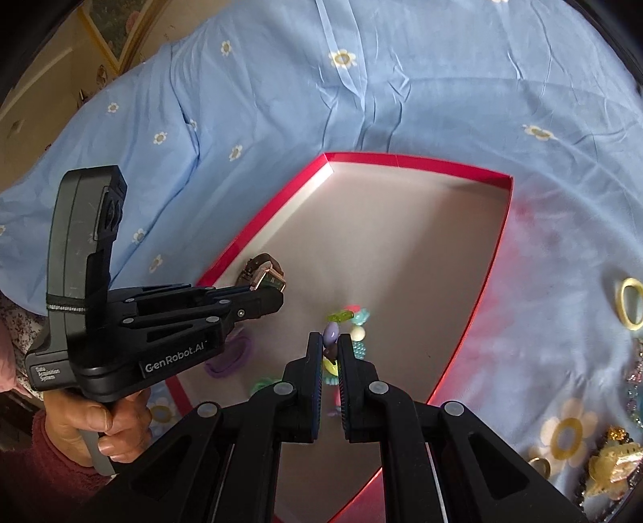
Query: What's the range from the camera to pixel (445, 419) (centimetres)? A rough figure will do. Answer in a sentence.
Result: From the lens, pixel (445, 419) is about 6 centimetres away.
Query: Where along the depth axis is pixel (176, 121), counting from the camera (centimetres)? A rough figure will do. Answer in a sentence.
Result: Pixel (176, 121) has a depth from the camera of 56 centimetres.
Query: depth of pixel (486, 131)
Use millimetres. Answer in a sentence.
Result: The camera is separated from pixel (486, 131) by 207 millimetres.
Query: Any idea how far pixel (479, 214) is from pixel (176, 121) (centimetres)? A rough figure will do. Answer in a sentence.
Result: The distance from pixel (479, 214) to pixel (176, 121) is 84 centimetres.
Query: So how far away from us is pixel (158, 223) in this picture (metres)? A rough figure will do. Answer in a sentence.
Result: Pixel (158, 223) lies at roughly 0.52 metres from the camera.
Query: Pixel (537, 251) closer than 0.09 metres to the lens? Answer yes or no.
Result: no
